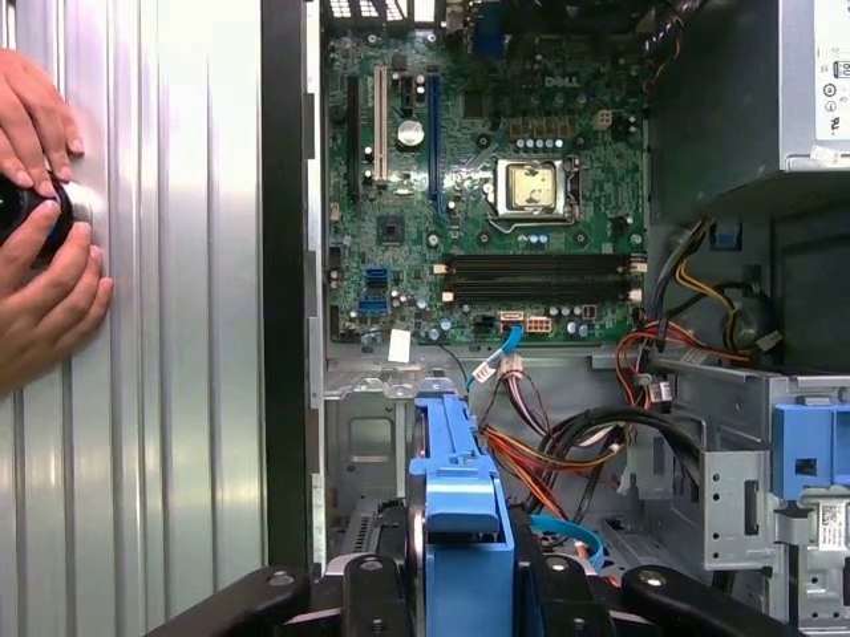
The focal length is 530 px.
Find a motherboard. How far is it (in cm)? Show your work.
Pixel: (485, 159)
Opposite edges: (330, 187), (643, 187)
Size in pixels = 643 - 330 = 313 px
Physical size: about 24.4 cm
Depth = focal length * physical size / size in pixels = 530 * 24.4 / 313 = 41.3 cm
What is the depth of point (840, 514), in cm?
26.4
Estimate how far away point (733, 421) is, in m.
0.296
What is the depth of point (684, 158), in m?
0.365
